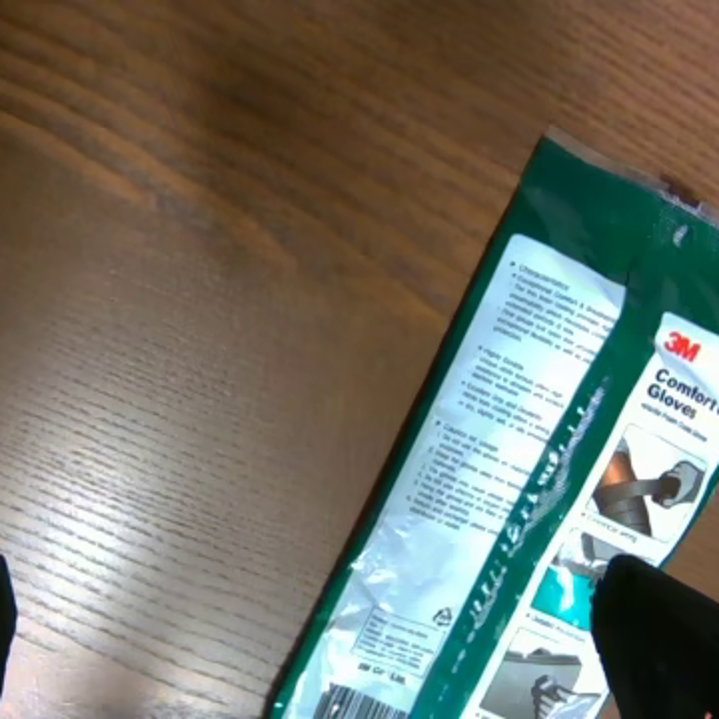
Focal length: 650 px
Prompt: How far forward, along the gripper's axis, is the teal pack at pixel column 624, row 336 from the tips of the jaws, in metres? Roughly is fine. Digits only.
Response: 0.16

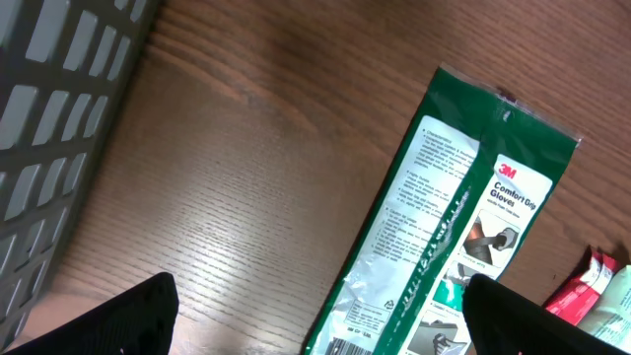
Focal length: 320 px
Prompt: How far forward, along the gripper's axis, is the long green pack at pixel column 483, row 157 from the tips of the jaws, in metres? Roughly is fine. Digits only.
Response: 0.16

